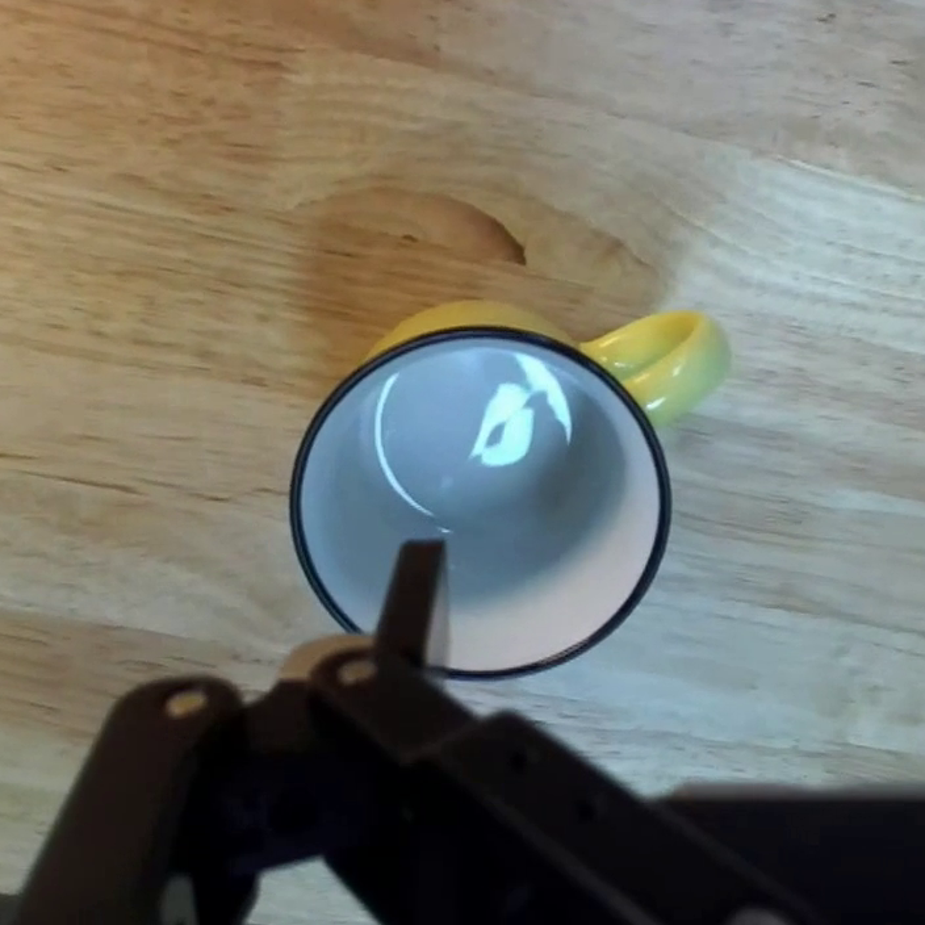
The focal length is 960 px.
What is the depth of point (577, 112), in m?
0.30
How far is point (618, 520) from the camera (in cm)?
26.9
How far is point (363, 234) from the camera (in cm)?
30.4
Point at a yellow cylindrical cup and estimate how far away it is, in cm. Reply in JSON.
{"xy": [481, 471], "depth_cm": 31.8}
